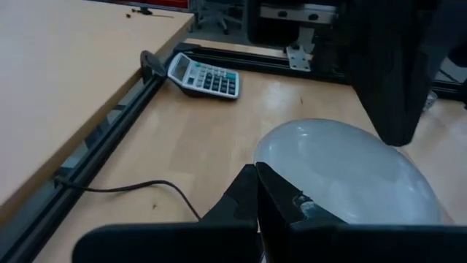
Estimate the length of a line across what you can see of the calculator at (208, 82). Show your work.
True span ≈ 14.5 cm
Opposite edges: (168, 68), (239, 93)
Span in pixels = √((239 − 168)² + (93 − 68)²) = 75 px
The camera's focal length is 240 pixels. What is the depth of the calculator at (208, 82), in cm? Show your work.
Distance from the camera = focal length × true span / span in pixels = 240 × 14.5 / 75 = 46.4 cm
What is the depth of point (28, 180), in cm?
28.3
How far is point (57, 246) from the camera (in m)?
0.23
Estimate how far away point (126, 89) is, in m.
0.47
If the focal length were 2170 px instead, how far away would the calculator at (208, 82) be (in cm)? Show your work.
Distance from the camera = focal length × true span / span in pixels = 2170 × 14.5 / 75 = 419.5 cm
